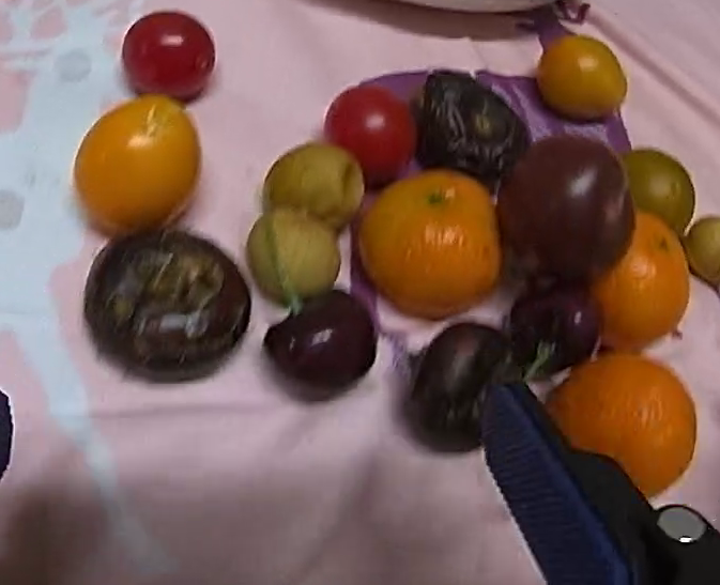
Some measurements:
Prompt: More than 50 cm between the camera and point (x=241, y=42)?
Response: Nope.

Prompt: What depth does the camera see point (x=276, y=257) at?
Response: Maybe 17.0 cm.

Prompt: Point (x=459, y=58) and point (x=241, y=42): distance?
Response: Approximately 9.5 cm.

